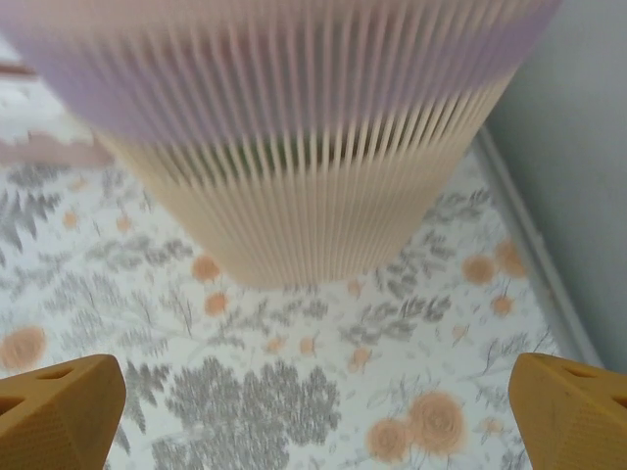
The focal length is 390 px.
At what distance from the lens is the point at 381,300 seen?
0.36 m

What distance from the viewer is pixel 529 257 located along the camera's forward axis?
372 millimetres

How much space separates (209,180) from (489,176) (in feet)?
1.10

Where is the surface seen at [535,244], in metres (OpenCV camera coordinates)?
(0.218, 0.010, 0.378)

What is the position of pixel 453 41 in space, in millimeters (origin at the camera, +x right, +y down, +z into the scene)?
(47, -65, 130)

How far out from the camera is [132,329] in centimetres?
34.9

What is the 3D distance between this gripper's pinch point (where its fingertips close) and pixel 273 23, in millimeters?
95

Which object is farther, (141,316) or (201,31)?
(141,316)

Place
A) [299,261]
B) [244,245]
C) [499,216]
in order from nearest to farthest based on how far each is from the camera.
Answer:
[244,245] < [299,261] < [499,216]

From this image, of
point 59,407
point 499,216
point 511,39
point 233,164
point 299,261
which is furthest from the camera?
point 499,216

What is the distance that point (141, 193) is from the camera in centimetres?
41.3

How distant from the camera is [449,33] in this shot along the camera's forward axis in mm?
126

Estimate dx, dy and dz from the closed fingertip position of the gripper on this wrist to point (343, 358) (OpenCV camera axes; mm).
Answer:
(24, 74, 240)

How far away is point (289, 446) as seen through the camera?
1.000 feet

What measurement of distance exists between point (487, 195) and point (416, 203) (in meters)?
0.18

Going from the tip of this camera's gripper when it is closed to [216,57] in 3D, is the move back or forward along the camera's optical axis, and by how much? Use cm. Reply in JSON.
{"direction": "forward", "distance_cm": 2.1}

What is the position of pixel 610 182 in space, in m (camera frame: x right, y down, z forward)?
(0.267, -0.047, 0.344)

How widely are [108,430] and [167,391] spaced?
0.865 feet

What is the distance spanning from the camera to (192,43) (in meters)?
0.11

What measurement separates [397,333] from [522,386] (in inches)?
10.23

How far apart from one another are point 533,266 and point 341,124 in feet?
0.98

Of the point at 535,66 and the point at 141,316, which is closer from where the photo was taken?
the point at 141,316

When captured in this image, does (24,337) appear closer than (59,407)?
No

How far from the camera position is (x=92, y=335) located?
1.139 ft

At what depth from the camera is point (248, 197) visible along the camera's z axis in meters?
0.20

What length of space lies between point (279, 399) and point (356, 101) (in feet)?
0.85

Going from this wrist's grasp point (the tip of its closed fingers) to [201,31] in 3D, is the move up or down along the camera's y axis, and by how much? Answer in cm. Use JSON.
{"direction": "up", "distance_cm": 9.0}
